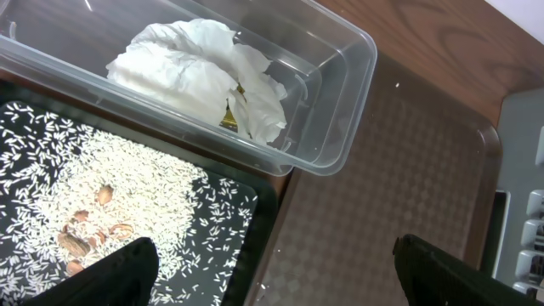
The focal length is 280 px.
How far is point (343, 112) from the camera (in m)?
0.24
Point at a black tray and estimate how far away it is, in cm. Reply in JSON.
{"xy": [253, 186], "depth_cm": 29.9}
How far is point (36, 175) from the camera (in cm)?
23.9
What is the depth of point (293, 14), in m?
0.24
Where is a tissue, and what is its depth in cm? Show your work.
Pixel: (184, 65)
Endpoints: (135, 37), (281, 104)
Apparent size = sqrt((281 - 135)^2 + (104 - 37)^2) = 161 px
Actual size: about 13.9 cm
Depth = focal length * actual size / apparent size = 280 * 13.9 / 161 = 24.2 cm
